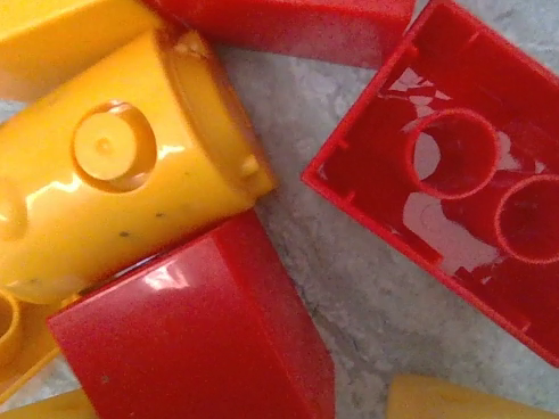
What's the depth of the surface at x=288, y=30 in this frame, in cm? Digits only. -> 6.9
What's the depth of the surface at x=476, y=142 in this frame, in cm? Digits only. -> 6.8
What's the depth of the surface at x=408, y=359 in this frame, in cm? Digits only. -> 9.2
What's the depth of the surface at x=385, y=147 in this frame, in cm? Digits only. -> 8.0
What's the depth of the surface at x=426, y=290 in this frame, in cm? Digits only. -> 9.0
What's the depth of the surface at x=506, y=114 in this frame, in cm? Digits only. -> 7.9
